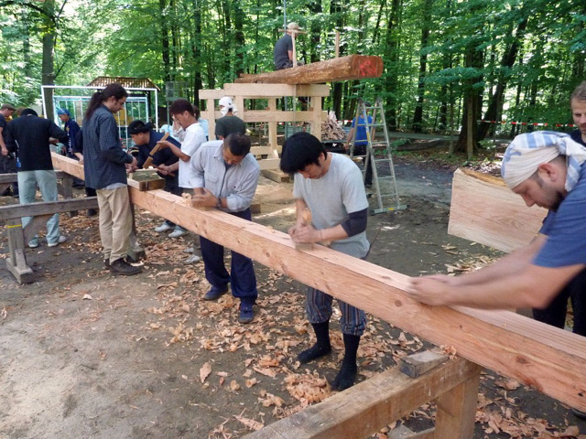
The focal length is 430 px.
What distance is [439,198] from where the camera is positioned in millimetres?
8938

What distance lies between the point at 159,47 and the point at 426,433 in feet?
69.7

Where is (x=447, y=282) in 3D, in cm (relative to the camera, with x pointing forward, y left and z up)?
(158, -57, -23)

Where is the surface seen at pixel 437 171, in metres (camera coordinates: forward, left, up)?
(12.47, -4.22, 1.41)

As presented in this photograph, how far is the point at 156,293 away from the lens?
15.4ft

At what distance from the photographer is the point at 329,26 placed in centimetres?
1875

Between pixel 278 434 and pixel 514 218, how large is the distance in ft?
5.97

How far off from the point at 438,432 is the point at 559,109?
9.14 m

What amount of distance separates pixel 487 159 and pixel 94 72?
32.3 meters

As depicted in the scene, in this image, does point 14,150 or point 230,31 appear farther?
point 230,31

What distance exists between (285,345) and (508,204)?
2122mm

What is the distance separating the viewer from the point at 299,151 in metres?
2.45

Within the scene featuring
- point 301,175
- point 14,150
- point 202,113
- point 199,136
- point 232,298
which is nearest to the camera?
point 301,175

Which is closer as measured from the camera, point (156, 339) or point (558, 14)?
point (156, 339)

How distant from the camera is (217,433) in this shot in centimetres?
265

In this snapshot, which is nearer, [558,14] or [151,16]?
[558,14]

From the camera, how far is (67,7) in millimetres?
20484

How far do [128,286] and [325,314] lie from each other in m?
2.71

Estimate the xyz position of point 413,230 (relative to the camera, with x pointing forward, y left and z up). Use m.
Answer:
(6.86, -1.94, -0.17)

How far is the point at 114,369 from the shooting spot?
10.8ft

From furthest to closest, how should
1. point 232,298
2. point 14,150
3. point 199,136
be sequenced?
point 14,150
point 199,136
point 232,298

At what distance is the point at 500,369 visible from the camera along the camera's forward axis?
5.20ft

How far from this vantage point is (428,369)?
1653mm
